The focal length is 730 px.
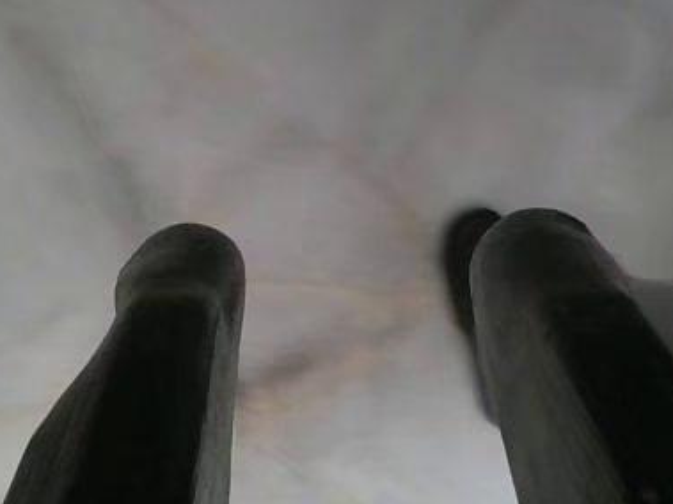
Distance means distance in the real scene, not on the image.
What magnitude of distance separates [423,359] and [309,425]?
0.366ft

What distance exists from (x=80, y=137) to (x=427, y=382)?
35.9cm

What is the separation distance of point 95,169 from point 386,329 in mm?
281

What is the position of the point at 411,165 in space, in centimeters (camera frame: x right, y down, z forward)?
(6.2, -7.2, 60.7)

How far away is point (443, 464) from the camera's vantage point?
63.1cm

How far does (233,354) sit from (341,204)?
20.37 inches

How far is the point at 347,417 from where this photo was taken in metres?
0.626

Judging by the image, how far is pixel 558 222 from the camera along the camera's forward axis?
0.326ft

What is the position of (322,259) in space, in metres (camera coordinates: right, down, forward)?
(-0.012, 0.006, 0.613)

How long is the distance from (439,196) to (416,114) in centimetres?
7.1

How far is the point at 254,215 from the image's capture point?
1.997 ft

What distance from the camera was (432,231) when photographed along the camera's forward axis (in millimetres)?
612

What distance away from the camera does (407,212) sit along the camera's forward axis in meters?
0.610

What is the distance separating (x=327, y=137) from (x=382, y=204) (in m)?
0.073

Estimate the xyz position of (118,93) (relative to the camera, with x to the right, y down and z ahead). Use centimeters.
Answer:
(-18.4, -13.4, 59.8)

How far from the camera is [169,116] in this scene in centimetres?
60.0

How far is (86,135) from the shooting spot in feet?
1.974

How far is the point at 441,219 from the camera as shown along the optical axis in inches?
24.07
